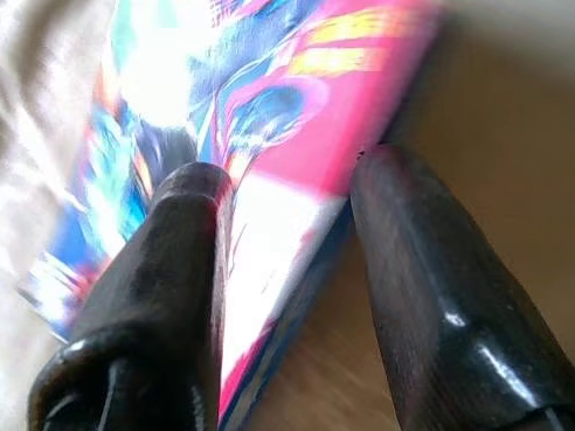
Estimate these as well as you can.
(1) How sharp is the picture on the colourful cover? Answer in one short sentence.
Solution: It is blurry, with its details smeared.
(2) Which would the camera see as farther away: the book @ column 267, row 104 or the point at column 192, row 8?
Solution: Of the pair the book @ column 267, row 104 and the point at column 192, row 8, the one farther out is the point at column 192, row 8.
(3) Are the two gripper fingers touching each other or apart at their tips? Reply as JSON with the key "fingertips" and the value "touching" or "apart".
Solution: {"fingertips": "apart"}
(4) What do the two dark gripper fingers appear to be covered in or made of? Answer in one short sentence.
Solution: They appear to be made of, or covered in, smooth black rubber or plastic.
